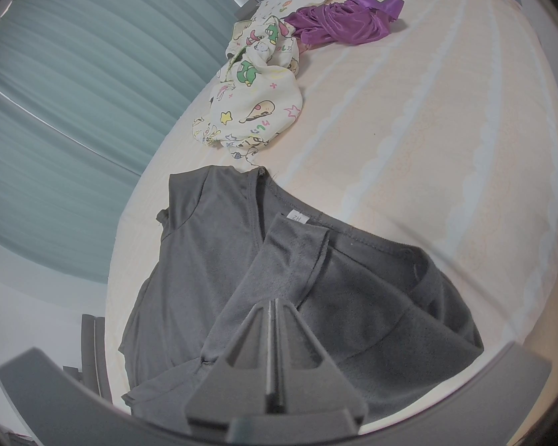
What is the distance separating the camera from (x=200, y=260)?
20.6 cm

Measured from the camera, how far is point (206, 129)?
0.29 metres

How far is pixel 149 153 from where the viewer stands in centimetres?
119.7

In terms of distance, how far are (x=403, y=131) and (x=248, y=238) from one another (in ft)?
0.59

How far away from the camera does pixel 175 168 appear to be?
1.473ft

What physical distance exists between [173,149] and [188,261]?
1.915ft

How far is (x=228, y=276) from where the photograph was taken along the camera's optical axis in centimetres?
17.2

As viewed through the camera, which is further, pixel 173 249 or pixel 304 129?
pixel 173 249

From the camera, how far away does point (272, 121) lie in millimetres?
194

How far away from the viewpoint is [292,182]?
0.580 feet

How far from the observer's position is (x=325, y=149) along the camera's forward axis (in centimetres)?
16.6

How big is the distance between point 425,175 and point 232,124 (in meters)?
0.24

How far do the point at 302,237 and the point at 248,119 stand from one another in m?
0.18

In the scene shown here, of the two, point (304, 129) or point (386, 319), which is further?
point (304, 129)

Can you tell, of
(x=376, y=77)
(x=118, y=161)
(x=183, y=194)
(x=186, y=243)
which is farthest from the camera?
(x=118, y=161)

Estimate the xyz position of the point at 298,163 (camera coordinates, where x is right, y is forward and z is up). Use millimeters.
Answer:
(22, 181, 65)

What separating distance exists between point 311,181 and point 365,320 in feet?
0.41

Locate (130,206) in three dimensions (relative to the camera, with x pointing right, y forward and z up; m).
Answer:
(-0.912, 0.844, 0.093)

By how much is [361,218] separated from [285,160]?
110 mm

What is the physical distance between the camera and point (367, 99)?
154 millimetres

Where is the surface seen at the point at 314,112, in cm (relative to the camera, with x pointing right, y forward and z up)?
(4.7, 19.4, 14.0)

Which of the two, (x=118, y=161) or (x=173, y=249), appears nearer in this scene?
(x=173, y=249)

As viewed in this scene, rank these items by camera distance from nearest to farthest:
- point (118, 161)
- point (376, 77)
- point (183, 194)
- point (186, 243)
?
point (376, 77) < point (186, 243) < point (183, 194) < point (118, 161)
